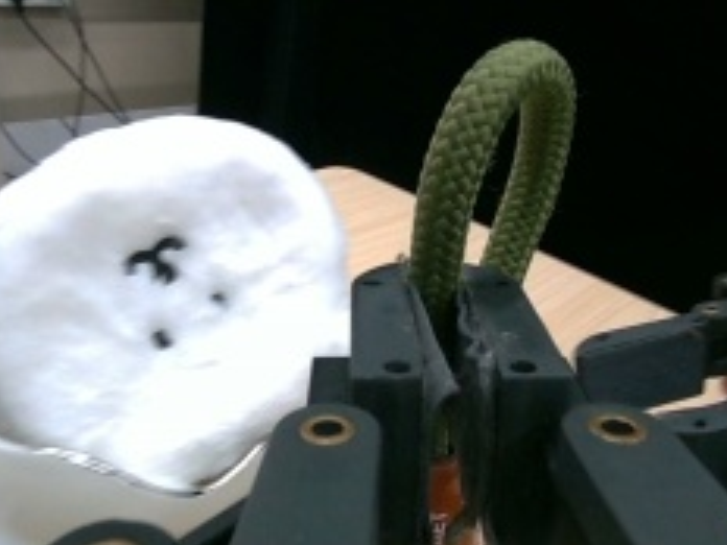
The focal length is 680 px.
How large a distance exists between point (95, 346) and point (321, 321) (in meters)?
0.084

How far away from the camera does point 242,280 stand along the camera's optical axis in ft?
0.878

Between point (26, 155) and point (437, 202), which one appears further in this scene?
point (26, 155)

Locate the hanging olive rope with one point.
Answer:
(496, 145)

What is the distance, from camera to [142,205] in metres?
0.240

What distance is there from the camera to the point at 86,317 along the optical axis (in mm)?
231

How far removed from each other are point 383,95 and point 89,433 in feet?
4.045

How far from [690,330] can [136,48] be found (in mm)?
1774

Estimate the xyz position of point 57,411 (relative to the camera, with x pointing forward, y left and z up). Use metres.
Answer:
(0.221, 0.099, -0.045)

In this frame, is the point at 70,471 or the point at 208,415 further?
the point at 208,415

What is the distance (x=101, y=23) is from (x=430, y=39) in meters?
0.847

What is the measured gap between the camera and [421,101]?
4.339 ft

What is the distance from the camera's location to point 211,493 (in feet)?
0.769

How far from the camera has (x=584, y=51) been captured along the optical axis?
3.579ft

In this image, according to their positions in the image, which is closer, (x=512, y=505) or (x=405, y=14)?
(x=512, y=505)

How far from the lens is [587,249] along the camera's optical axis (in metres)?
1.175

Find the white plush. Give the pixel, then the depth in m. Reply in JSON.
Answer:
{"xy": [136, 305], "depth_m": 0.243}

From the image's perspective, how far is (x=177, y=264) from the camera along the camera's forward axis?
25.4 cm

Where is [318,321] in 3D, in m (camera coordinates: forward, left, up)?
(0.271, 0.018, -0.019)
